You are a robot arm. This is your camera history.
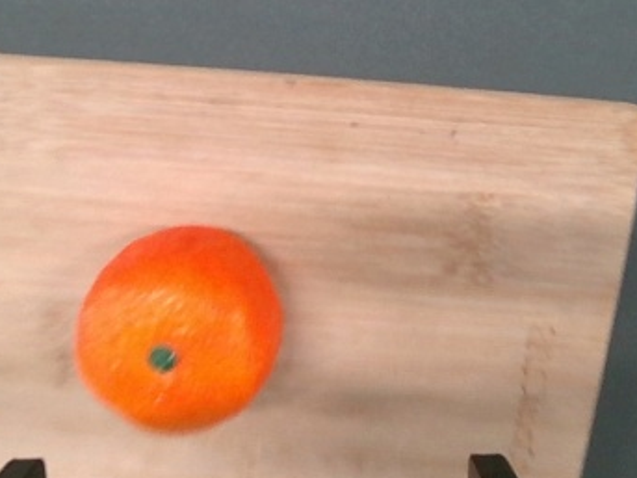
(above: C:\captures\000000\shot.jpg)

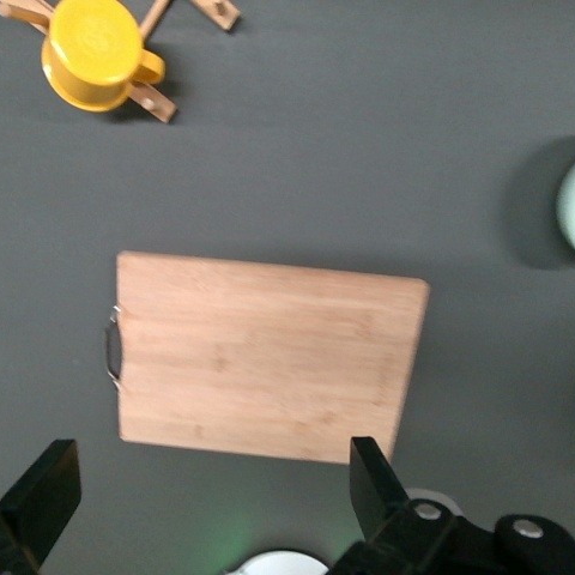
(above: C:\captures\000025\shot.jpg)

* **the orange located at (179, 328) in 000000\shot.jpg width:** 64mm
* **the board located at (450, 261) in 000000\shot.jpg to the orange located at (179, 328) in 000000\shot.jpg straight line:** 105mm
